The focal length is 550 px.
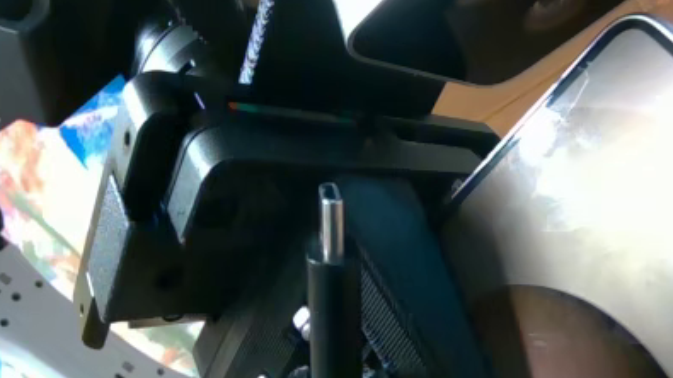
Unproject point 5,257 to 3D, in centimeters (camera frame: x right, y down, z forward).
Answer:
(-23.1, 4.8, 37.7)

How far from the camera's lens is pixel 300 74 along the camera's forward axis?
0.109m

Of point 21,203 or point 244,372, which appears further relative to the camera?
point 21,203

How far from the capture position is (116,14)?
186 millimetres

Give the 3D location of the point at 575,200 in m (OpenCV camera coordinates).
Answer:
(0.037, 0.002, 0.086)

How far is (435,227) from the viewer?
0.107 m

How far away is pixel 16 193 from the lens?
101.9 cm

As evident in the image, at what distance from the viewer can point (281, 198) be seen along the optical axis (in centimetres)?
9.8

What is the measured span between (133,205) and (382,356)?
0.051 metres

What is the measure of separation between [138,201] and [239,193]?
0.064ft

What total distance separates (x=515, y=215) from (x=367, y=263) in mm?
27

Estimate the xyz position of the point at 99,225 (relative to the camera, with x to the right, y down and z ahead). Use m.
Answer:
(-0.045, 0.007, 0.104)

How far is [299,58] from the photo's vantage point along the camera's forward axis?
0.107m

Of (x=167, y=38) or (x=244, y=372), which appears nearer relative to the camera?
(x=244, y=372)

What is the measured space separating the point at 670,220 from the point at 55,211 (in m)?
1.121

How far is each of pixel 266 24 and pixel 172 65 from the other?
60 mm

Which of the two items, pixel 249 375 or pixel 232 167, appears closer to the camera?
pixel 232 167

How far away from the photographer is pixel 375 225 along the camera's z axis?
9.7cm

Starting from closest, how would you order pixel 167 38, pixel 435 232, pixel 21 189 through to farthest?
1. pixel 435 232
2. pixel 167 38
3. pixel 21 189

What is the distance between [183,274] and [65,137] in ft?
3.186

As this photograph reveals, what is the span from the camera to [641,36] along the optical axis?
0.078 meters

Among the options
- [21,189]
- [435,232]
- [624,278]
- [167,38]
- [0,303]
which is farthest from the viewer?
[21,189]

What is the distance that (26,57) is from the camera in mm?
165
